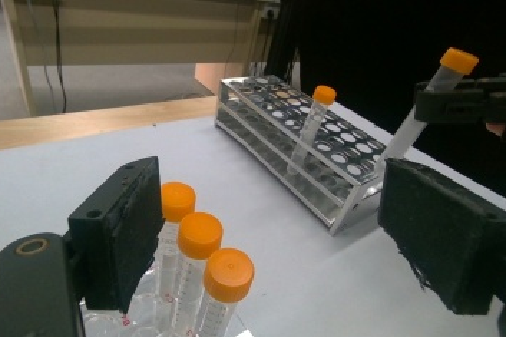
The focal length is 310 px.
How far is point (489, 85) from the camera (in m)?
0.236
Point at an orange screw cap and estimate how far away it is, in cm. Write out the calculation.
Pixel: (230, 267)
Edges: (228, 248), (228, 301)
Apparent size = 301 - 248 = 53 px
Actual size ≈ 2.2 cm
Depth = focal length * actual size / apparent size = 310 * 2.2 / 53 = 12.9 cm
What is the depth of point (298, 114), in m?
0.393
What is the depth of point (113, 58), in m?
1.504
